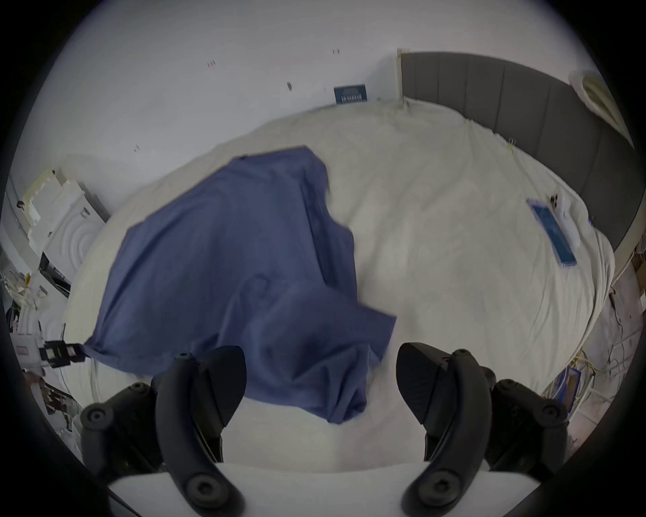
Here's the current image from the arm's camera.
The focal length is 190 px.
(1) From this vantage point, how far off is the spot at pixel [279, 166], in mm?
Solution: 354mm
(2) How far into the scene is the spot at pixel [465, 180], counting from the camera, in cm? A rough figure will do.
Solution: 26cm
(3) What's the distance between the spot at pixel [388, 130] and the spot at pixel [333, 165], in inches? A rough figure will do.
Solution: 10in
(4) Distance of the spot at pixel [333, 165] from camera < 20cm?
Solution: no
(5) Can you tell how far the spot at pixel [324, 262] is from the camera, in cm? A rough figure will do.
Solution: 22cm
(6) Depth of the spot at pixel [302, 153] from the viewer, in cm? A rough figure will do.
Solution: 38cm
